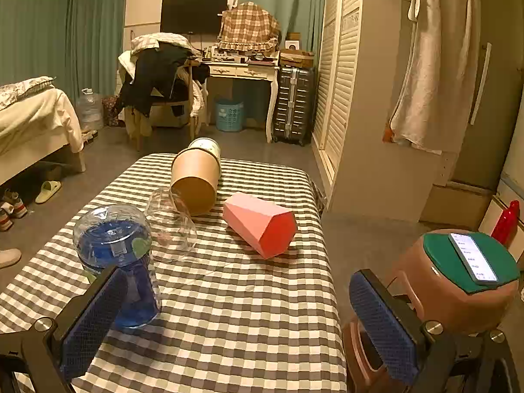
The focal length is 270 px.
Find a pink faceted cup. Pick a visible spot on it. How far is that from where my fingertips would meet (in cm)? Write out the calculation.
Where the fingertips would meet: at (241, 264), depth ≈ 12.9 cm
Pink faceted cup: at (262, 223), depth ≈ 32.2 cm
Ahead = object depth - fingertip depth = 32.2 - 12.9 = 19.3 cm
Right of the fingertips ≈ 2.6 cm
Down from the fingertips ≈ 0.3 cm
Distance = √(ahead² + right² + down²) = √(19.3² + 2.6² + 0.3²) = 19.5 cm
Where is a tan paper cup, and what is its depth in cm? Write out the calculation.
Location: (195, 178)
Edges: (170, 180), (217, 183)
Size in the image = √((217 - 170)² + (183 - 180)²) = 47 px
True size ≈ 7.2 cm
Distance from the camera = focal length · true size / size in the image = 270 · 7.2 / 47 = 41.4 cm
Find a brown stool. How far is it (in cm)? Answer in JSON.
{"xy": [452, 299], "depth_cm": 33.5}
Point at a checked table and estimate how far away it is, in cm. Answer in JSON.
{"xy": [240, 334], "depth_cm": 23.9}
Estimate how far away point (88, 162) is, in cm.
185.6
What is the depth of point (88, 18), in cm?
260.1
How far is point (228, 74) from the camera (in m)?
2.27
